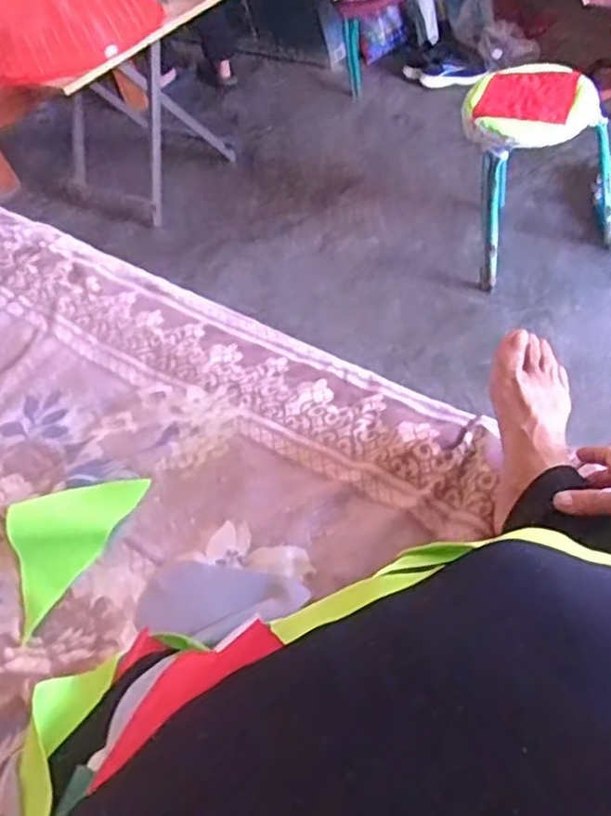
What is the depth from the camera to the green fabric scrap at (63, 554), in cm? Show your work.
Edges: (150, 480), (21, 633)
Actual size across the line of sight ≈ 20.3 cm
Apparent size = √((150 − 21)² + (633 − 480)²) = 200 px
Focal length ≈ 720 px
Distance from the camera = focal length × actual size ÷ apparent size = 720 × 20.3 ÷ 200 = 73.1 cm
